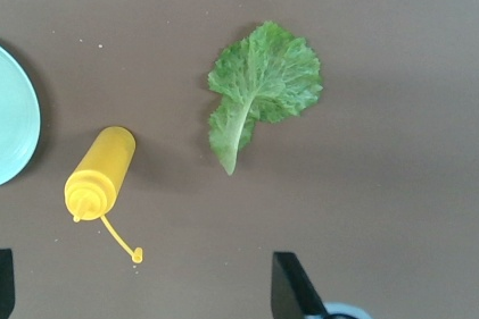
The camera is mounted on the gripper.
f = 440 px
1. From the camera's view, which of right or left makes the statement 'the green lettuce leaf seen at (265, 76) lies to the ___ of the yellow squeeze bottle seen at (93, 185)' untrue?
left
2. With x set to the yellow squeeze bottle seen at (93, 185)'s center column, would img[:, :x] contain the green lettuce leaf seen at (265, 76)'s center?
no
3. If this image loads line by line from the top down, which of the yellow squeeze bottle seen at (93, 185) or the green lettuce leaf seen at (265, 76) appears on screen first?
the green lettuce leaf
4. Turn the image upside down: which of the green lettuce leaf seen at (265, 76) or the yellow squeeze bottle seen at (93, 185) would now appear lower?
the green lettuce leaf
